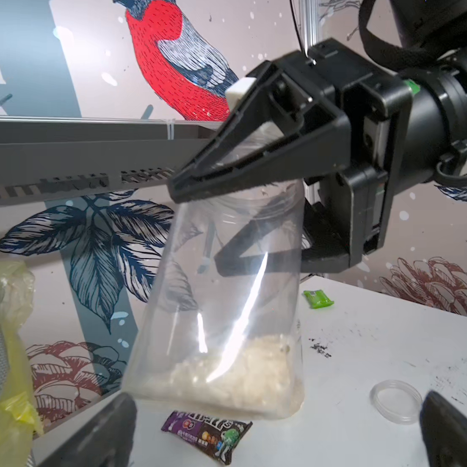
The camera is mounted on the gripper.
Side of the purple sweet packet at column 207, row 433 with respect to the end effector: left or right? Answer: For alignment with the purple sweet packet at column 207, row 433, the direction of travel is left.
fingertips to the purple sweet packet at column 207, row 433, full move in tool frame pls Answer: The TCP reaches the purple sweet packet at column 207, row 433 after a tool-frame translation of 3.6 inches to the left, 12.0 inches down and 6.8 inches forward.
